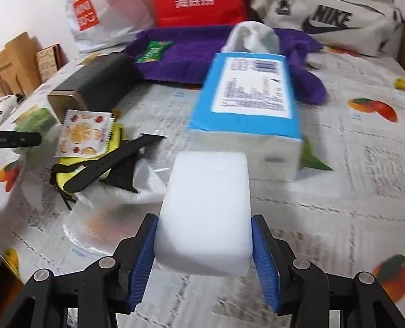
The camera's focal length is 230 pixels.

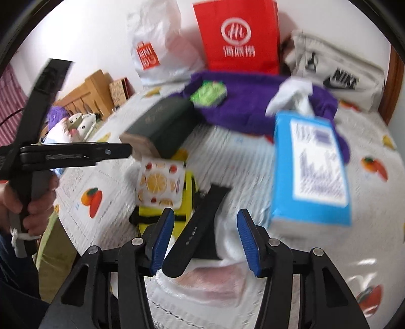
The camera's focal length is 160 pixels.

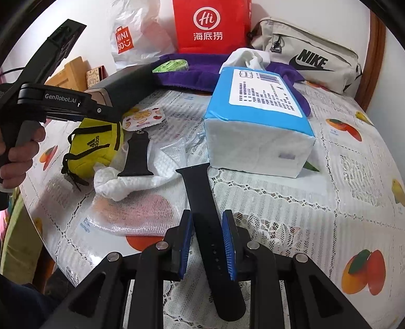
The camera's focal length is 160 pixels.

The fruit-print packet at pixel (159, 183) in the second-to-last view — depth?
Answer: 7.6 in
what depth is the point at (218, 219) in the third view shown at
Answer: 4.7 in
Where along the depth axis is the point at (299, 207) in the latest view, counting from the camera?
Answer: 4.8 in
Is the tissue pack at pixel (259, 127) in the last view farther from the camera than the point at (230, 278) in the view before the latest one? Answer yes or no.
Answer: no
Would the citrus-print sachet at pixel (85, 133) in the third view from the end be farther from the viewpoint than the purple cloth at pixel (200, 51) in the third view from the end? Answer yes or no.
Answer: no
